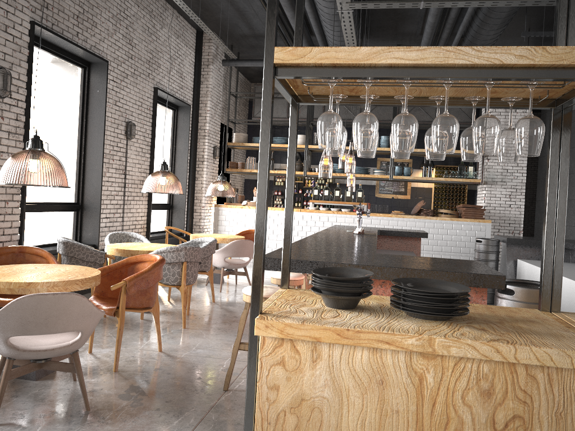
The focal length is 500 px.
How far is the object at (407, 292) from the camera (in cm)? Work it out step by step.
Edges: (391, 290), (468, 293)
Physical span ≈ 31.1 cm
Span in pixels = √((468 - 391)² + (293 - 290)²) = 77 px
Distance = focal length × physical span / span in pixels = 500 × 31.1 / 77 = 201.9 cm
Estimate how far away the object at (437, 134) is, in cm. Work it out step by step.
Edges: (436, 95), (436, 160)
Physical span ≈ 28.0 cm
Span in pixels = 160 - 95 = 65 px
Distance = focal length × physical span / span in pixels = 500 × 28.0 / 65 = 215.4 cm
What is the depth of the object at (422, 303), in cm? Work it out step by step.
Edges: (390, 299), (468, 303)
Physical span ≈ 31.3 cm
Span in pixels = √((468 - 390)² + (303 - 299)²) = 78 px
Distance = focal length × physical span / span in pixels = 500 × 31.3 / 78 = 200.6 cm
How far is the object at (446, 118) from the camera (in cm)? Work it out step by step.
Edges: (446, 82), (446, 153)
Physical span ≈ 26.7 cm
Span in pixels = 153 - 82 = 71 px
Distance = focal length × physical span / span in pixels = 500 × 26.7 / 71 = 188.0 cm
